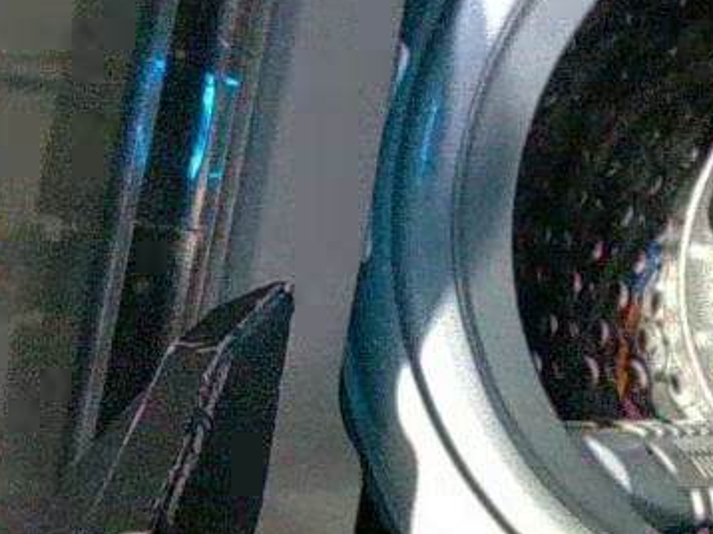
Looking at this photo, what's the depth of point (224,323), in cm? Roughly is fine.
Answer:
9 cm
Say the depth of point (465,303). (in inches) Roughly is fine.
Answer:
13 in
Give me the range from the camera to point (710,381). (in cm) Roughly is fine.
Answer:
66 cm
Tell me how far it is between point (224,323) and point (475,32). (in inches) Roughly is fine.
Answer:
10 in
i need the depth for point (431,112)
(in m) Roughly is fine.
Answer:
0.31 m
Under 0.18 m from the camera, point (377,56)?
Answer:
No
